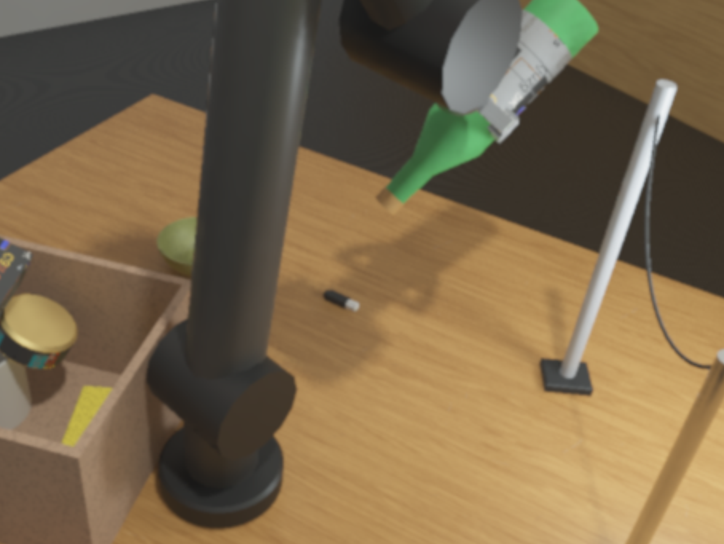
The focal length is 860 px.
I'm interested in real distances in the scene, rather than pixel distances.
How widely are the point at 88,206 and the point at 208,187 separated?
0.684m

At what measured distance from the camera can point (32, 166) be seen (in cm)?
140.0

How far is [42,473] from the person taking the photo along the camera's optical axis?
0.771 m

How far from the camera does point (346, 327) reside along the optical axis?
1.168 meters

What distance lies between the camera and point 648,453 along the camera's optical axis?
3.417 ft

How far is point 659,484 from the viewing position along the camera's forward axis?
2.494ft

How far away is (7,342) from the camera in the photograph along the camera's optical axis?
905mm

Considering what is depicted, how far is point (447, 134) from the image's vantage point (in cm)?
94.4

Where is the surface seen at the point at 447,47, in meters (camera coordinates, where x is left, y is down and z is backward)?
(-0.064, -0.168, -0.643)

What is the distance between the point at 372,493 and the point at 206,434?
233 mm

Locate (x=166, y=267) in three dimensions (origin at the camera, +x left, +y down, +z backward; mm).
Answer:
(279, -7, -1232)

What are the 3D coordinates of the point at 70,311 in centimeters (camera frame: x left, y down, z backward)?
(34.0, 4.6, -100.8)

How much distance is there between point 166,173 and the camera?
4.675 ft

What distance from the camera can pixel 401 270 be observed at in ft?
4.201
